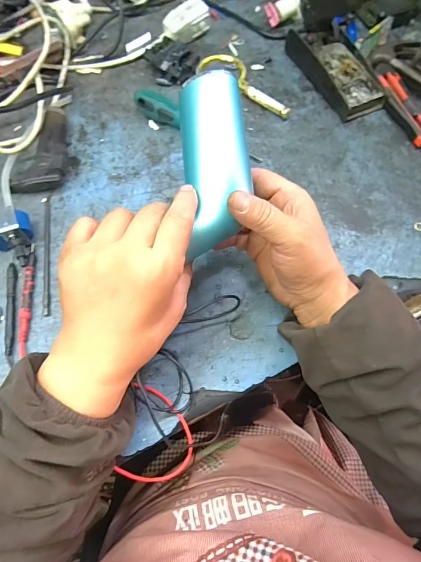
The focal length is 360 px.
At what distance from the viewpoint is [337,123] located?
49.6 cm

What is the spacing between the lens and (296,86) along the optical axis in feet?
1.716

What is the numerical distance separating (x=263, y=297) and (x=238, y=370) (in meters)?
0.085

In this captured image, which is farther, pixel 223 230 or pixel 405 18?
pixel 405 18

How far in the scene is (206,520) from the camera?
30.5 cm

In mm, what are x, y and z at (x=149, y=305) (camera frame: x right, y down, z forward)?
(-43, 17, 251)

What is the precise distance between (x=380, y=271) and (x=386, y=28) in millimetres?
392

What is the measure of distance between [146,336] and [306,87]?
1.478 ft

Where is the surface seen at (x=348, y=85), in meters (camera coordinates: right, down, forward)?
(0.197, -0.279, 0.515)

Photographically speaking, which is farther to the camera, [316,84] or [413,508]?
[316,84]

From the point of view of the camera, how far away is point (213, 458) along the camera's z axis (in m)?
0.385

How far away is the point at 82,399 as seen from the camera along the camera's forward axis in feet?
0.833

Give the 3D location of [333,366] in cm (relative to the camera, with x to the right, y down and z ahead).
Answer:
(10.8, 7.4, 31.5)

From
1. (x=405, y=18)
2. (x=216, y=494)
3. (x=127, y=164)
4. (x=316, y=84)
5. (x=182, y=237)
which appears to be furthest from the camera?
(x=405, y=18)

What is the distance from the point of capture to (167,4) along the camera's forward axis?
1.916 ft

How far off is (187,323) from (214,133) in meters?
0.187

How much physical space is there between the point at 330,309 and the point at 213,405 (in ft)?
0.484

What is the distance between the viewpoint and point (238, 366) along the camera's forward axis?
0.366 metres

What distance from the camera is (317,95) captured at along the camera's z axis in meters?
0.515

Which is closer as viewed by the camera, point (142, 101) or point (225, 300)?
point (225, 300)

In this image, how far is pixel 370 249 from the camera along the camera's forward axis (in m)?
0.422

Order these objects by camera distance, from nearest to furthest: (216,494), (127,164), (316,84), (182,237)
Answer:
(182,237), (216,494), (127,164), (316,84)

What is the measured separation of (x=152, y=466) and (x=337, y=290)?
0.324m
